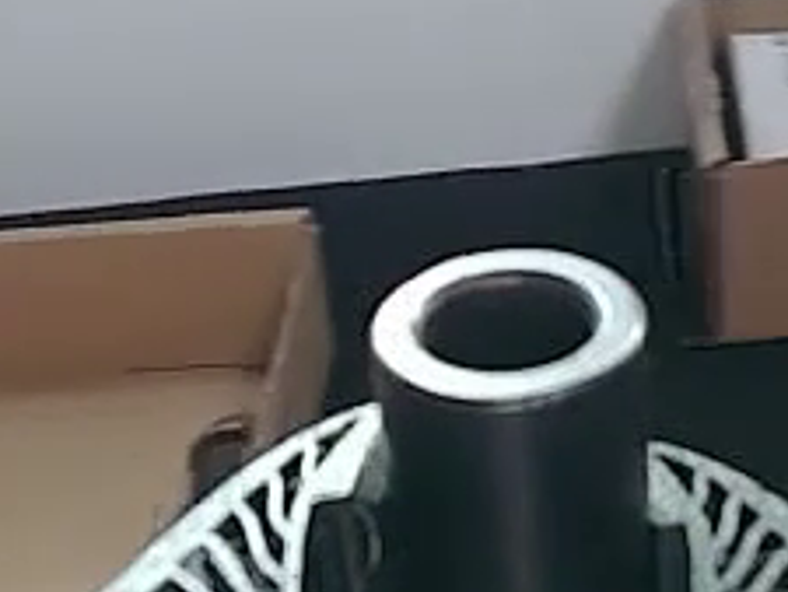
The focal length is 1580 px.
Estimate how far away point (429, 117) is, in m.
0.497
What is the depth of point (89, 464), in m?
0.383
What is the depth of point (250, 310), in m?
0.403
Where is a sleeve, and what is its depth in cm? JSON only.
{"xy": [506, 558], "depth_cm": 11.5}
